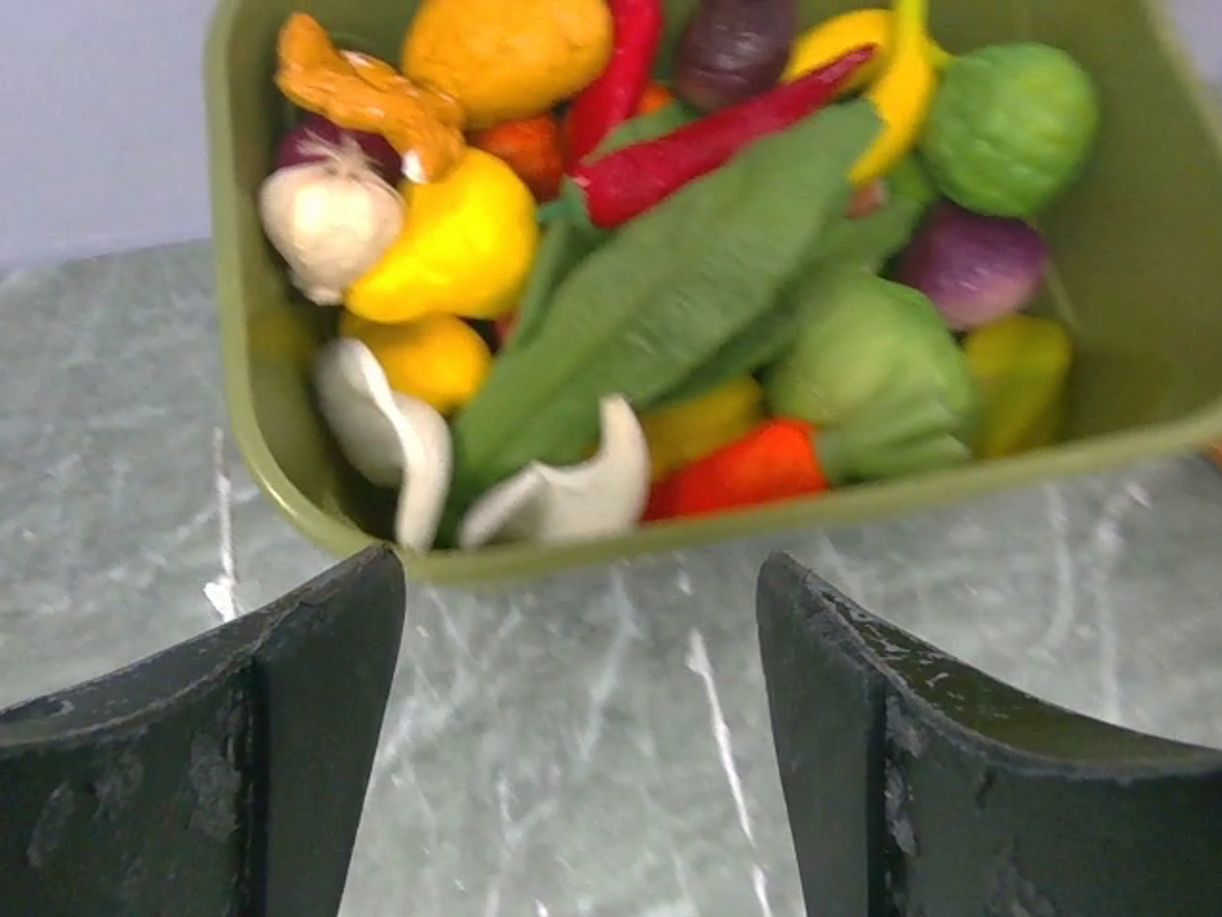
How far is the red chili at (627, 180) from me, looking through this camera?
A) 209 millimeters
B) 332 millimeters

B) 332 millimeters

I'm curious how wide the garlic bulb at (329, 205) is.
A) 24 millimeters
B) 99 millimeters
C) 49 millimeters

C) 49 millimeters

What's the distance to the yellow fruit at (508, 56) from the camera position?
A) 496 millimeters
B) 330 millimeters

B) 330 millimeters

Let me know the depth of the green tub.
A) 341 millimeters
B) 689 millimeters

A) 341 millimeters

